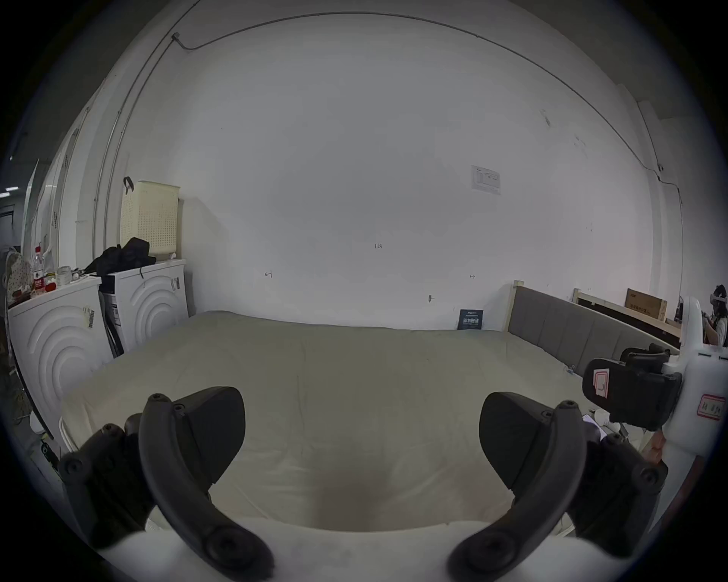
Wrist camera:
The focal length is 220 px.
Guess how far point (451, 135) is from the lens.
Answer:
104 cm.
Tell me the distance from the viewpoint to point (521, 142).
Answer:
103 cm.
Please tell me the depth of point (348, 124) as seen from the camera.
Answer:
101 cm.
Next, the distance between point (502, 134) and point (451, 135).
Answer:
44 cm.
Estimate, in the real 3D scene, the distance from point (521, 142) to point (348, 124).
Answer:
124 cm.
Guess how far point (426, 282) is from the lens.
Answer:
123 cm.
